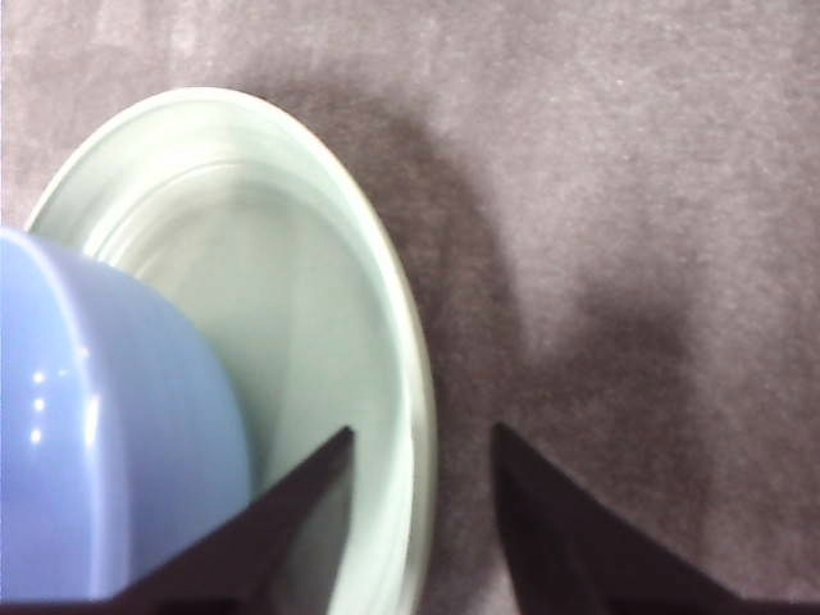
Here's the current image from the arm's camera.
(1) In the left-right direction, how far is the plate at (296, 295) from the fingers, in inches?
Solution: For the plate at (296, 295): 1.4 inches left.
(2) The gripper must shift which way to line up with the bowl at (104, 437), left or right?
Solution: Left.
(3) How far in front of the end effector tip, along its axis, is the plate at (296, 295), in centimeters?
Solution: 4.5 centimeters along the approach axis.
